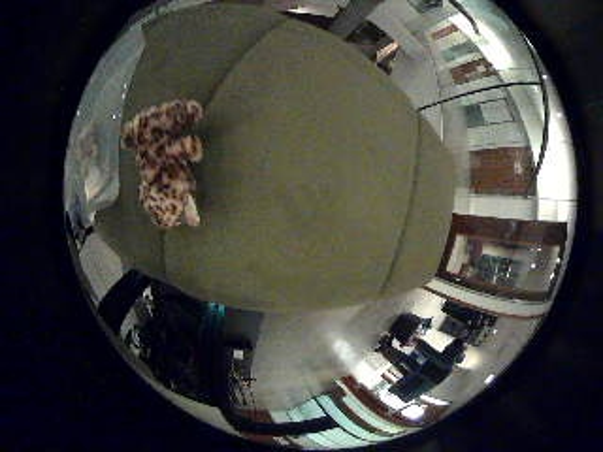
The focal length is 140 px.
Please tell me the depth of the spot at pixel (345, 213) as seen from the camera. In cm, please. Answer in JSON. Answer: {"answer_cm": 29.2}
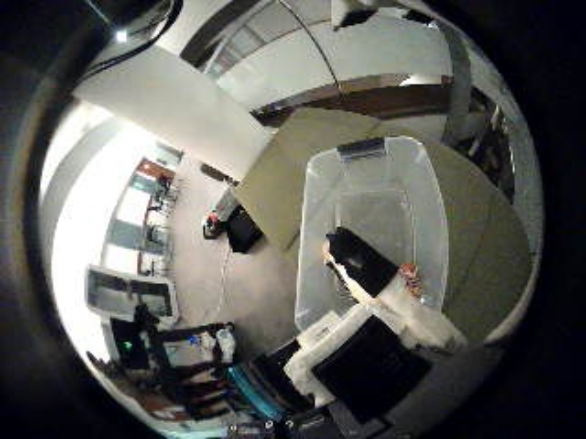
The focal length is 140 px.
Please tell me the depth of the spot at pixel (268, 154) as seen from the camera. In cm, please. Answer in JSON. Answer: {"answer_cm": 81.3}
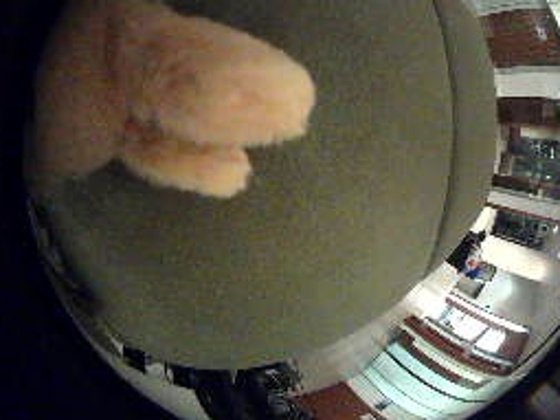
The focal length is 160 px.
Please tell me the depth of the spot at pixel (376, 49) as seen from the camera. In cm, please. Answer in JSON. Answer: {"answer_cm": 7.0}
